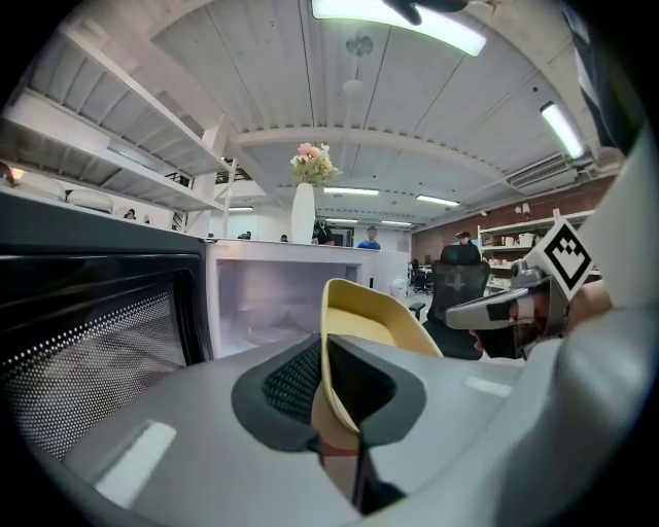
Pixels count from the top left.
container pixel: (360, 320)
